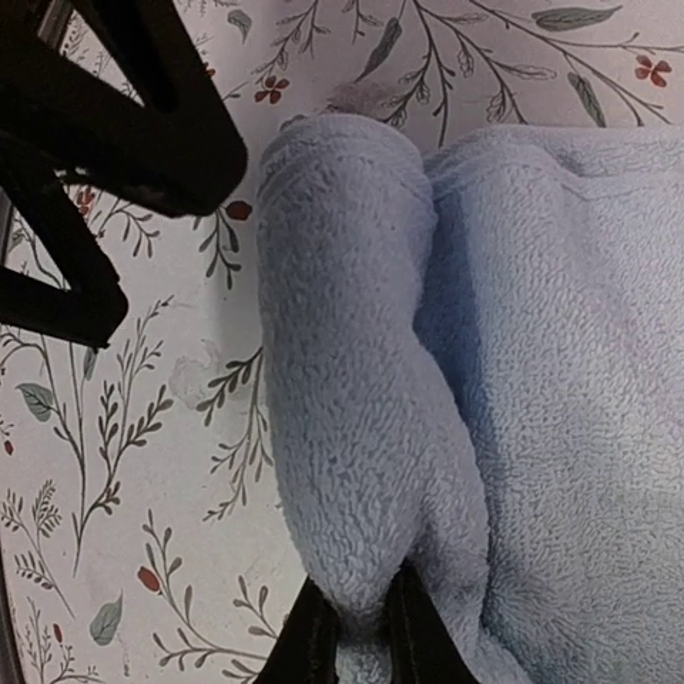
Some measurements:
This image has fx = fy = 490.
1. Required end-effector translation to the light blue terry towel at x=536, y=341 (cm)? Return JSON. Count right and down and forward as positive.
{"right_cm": 4.1, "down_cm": -4.0, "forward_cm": 3.6}
